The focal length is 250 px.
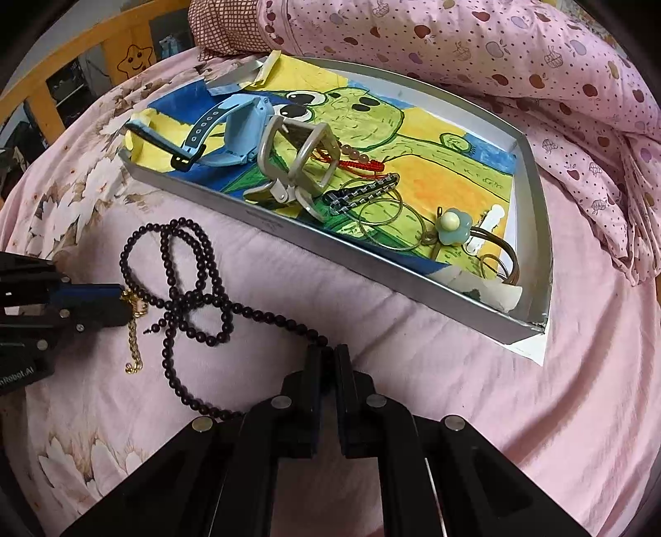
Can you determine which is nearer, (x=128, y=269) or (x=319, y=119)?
(x=128, y=269)

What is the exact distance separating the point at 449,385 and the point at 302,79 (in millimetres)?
350

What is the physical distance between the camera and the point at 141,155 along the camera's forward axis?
0.548 feet

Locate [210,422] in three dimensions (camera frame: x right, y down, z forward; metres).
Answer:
(-0.036, 0.042, 0.065)

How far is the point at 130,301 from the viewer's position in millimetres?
126

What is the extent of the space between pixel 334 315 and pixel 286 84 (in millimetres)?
295

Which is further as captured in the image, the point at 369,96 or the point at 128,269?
the point at 369,96

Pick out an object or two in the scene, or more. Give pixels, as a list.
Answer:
- black bead necklace (194, 289)

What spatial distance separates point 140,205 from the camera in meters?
0.158

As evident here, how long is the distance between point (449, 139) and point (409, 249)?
16.1 centimetres

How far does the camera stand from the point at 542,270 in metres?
0.119

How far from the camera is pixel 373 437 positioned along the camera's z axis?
67mm

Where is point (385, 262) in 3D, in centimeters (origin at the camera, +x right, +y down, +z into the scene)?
(2.6, -1.1, 10.9)

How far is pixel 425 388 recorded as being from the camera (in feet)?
0.381

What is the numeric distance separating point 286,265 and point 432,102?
0.850 feet

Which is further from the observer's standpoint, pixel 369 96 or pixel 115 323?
pixel 369 96

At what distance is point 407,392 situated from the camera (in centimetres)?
11.5

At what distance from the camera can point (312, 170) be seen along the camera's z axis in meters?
0.173
